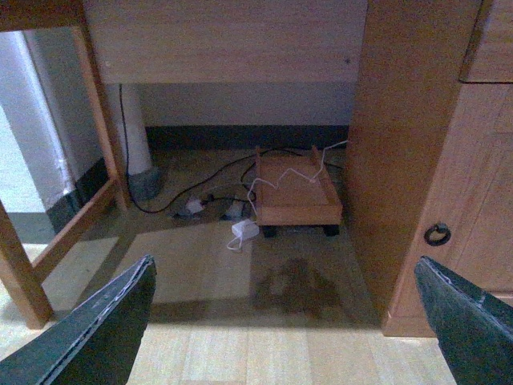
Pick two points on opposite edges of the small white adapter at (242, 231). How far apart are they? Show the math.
Real span ≈ 7.1 cm
Endpoints: (235, 235), (256, 224)
Apparent span = √((256 − 235)² + (235 − 224)²) = 24 px
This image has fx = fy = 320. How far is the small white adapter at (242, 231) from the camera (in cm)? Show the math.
Depth = focal length × real span ÷ apparent span = 320 × 7.1 ÷ 24 = 94.7 cm
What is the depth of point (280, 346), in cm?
66.1
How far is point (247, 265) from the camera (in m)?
0.864
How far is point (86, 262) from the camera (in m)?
0.872
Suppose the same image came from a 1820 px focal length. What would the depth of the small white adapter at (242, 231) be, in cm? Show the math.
Depth = focal length × real span ÷ apparent span = 1820 × 7.1 ÷ 24 = 538.4 cm
